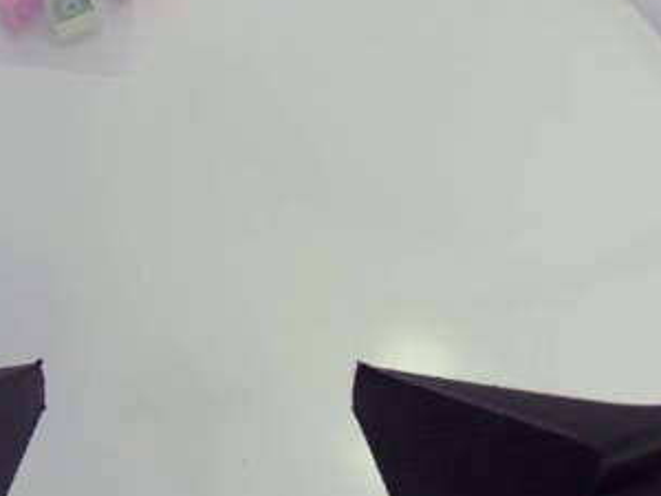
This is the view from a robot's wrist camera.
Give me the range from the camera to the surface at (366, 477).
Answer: ~28.9 cm
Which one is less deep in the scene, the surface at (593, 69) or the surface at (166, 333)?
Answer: the surface at (166, 333)
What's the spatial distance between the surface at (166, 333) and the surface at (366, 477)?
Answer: ~15.2 cm
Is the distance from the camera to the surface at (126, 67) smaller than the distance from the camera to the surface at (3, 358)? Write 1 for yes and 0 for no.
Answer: 0
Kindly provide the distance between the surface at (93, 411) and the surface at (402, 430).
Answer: ~22.9 cm
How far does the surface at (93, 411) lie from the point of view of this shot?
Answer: ~25.4 cm
